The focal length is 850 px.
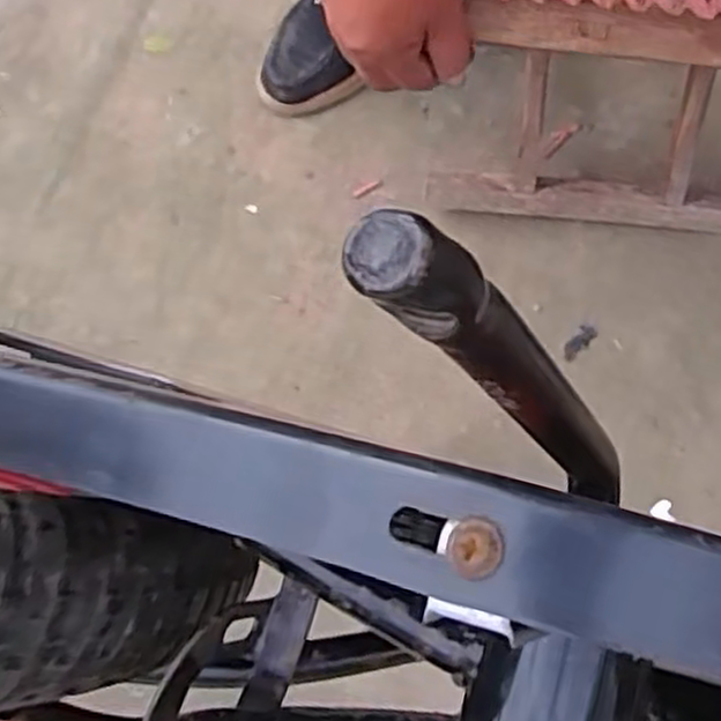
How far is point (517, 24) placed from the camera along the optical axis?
495 millimetres

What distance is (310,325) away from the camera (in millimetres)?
808

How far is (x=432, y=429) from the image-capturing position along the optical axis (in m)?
0.774

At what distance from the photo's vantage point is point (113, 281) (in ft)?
2.823

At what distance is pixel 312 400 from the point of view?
78.6 centimetres

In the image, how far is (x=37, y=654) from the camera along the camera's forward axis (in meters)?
0.225

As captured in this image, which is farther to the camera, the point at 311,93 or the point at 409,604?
the point at 311,93

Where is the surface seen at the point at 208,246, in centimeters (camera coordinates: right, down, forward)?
(-14.5, -11.4, 86.1)

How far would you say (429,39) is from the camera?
48.0 cm

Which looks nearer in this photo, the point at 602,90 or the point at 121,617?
the point at 121,617

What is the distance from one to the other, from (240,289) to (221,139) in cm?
16.1

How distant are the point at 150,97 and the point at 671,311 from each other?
0.567m

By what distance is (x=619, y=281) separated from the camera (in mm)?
763

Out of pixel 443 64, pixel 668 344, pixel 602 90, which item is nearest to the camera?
pixel 443 64

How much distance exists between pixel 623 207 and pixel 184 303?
0.426 meters

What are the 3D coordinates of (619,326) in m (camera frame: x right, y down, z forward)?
(0.237, -0.031, 0.752)

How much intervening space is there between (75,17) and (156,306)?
1.189ft

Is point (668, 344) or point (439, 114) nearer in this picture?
point (668, 344)

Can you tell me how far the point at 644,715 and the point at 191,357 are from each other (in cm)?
66.3

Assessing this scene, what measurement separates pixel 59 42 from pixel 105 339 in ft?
1.153

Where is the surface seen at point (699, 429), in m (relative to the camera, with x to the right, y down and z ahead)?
(0.295, 0.060, 0.716)

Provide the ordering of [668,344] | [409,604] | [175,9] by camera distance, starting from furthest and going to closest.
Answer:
[175,9] > [668,344] > [409,604]

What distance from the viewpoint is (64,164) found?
899mm
